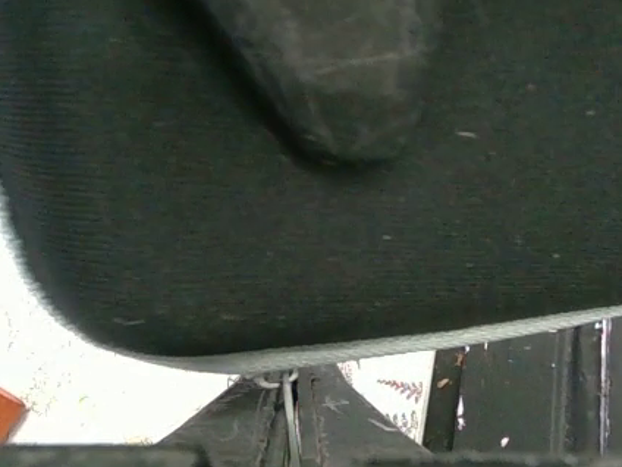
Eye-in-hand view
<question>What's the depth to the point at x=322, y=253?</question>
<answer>7.4 cm</answer>
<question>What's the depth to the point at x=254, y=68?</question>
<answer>6.4 cm</answer>
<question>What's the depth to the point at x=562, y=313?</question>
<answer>8.9 cm</answer>
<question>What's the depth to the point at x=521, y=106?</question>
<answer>7.6 cm</answer>
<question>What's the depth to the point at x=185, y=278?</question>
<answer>7.1 cm</answer>
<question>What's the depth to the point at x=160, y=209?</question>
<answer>6.9 cm</answer>
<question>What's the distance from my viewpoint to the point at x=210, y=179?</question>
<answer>6.9 cm</answer>
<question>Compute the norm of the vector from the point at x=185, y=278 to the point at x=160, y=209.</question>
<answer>0.8 cm</answer>
